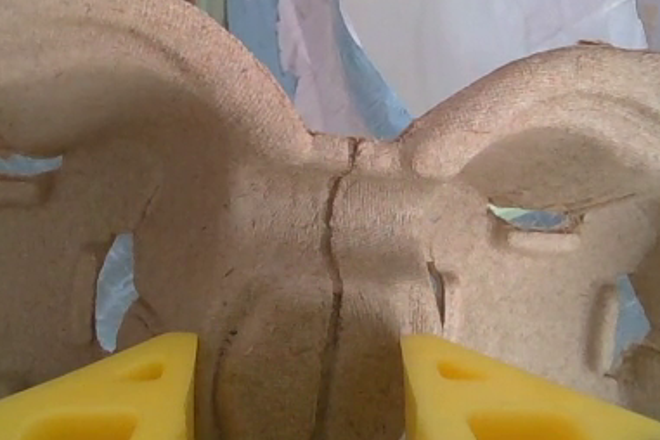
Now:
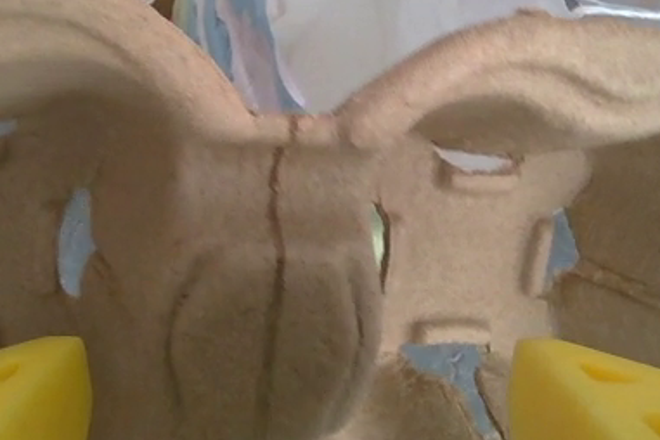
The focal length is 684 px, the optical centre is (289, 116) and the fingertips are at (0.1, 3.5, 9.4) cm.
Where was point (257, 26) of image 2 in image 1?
out of view
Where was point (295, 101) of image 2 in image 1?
[355, 41]
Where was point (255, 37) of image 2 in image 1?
out of view
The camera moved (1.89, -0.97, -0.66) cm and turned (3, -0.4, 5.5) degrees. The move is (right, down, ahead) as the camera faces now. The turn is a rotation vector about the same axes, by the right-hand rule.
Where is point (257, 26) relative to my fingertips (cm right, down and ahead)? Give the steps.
In image 1: out of view, so can't triangulate
Estimated depth ≈ 25.1 cm
Right of the camera = (x - centre x) · depth / focal length = (257 - 289) · 25.1 / 684 = -1.2 cm
Down from the camera = (y - centre y) · depth / focal length = (26 - 116) · 25.1 / 684 = -3.3 cm
From the fingertips = (right, down, depth) - fingertips = (-1.2, -3.3, 25.1) - (0.1, 3.5, 9.4) = (-1.3, -6.8, 15.7) cm
Between the fingers? no
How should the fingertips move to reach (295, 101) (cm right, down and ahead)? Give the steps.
In image 1: (355, 41)
Lens distortion: small
With the camera's turn undone = (355, 41) rotated by (-3, 0.4, -5.5) degrees = (354, 71)
Parallax in x = 354 - 295 = 59 px
Pixels from centre = 354 - 289 = 65 px
Depth = (focal length · move right - pixels from centre · move ahead) / parallax = (684 · 1.89 - 65 · (-0.66)) / 59 = (1292.76 - (-42.9)) / 59 = 1335.66 / 59 = 22.6 cm
Right of the camera = (x - centre x) · depth / focal length = (295 - 289) · 22.6 / 684 = 0.2 cm
Down from the camera = (y - centre y) · depth / focal length = (101 - 116) · 22.6 / 684 = -0.5 cm
From the fingertips = (right, down, depth) - fingertips = (0.2, -0.5, 22.6) - (0.1, 3.5, 9.4) = (0.1, -4.0, 13.2) cm
Between the fingers? no
